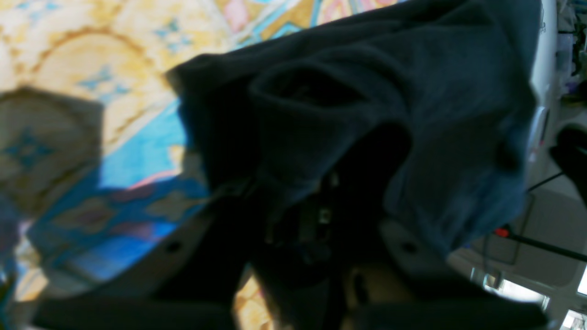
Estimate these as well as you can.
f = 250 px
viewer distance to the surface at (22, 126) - 0.073m
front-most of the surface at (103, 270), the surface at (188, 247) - the surface at (188, 247)
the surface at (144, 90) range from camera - 0.092m
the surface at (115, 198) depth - 0.092m
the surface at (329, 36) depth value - 0.125m
